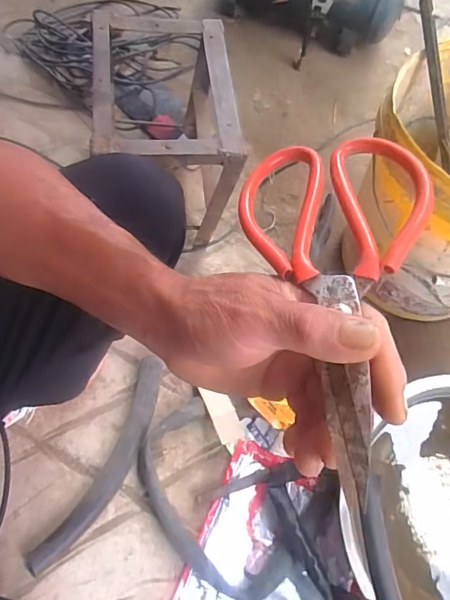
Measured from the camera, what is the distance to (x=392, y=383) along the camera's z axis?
0.224 meters

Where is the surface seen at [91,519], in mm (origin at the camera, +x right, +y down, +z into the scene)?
(-186, 303, 670)

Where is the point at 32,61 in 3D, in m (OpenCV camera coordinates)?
(-0.432, -0.536, 0.989)

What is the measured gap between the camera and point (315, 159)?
287 mm

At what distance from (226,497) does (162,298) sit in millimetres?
559

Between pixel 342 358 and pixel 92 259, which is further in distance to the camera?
pixel 92 259

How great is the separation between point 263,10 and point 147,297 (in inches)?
44.66

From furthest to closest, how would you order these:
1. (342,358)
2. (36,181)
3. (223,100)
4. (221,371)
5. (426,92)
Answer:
(426,92) → (223,100) → (36,181) → (221,371) → (342,358)

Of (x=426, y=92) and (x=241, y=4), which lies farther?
(x=241, y=4)

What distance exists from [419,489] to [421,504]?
2.0cm

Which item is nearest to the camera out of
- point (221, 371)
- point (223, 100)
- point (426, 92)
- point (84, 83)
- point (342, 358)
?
point (342, 358)

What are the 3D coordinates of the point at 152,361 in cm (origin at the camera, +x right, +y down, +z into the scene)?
(-12.0, 9.9, 77.7)

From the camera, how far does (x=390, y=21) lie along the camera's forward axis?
3.523 feet

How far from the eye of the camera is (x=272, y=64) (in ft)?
3.776

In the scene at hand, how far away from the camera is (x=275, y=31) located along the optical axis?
115.2 cm

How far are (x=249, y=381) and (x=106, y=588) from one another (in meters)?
0.539

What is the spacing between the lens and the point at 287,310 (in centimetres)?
22.3

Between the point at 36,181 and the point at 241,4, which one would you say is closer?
the point at 36,181

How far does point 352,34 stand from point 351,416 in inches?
44.94

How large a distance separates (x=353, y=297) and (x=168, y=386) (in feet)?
1.952

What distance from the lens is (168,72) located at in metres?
1.041

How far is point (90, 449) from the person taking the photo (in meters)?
0.724

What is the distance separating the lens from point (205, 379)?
0.287 m
